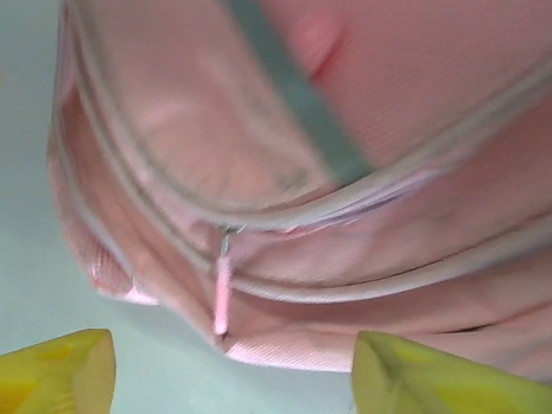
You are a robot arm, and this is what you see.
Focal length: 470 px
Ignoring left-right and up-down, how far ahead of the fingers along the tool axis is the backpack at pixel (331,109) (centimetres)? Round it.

5 centimeters

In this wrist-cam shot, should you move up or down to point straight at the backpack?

Up

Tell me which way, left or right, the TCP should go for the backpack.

Right

